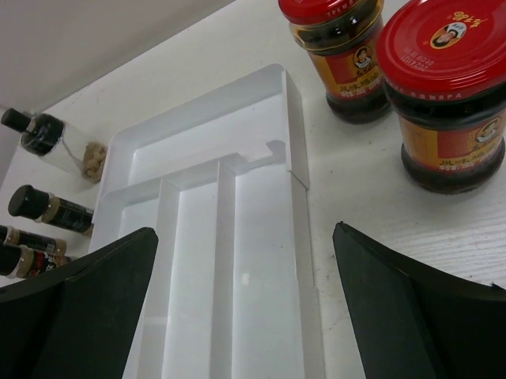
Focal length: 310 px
### Do you know how far the fingertips are from the red-capped jars at pixel 340,47?
152 mm

